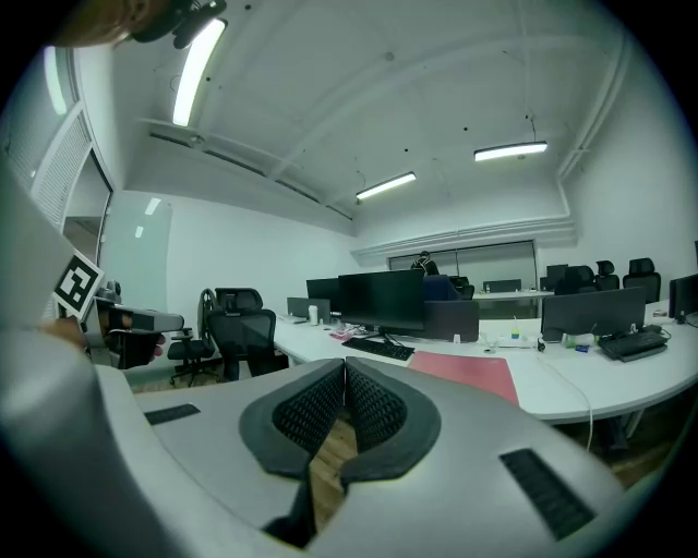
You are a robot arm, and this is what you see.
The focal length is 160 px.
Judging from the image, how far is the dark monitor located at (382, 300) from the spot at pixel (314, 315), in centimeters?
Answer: about 78 centimetres
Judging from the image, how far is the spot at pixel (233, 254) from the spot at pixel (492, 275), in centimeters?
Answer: about 505 centimetres
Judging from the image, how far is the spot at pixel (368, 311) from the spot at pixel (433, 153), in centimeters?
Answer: about 303 centimetres
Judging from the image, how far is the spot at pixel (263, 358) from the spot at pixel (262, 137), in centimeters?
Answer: about 314 centimetres
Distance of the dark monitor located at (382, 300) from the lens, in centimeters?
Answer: about 102 centimetres
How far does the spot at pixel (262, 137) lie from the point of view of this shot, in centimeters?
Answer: about 206 centimetres
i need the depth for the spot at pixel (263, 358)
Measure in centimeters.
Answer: about 104 centimetres
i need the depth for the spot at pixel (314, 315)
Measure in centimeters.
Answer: about 155 centimetres
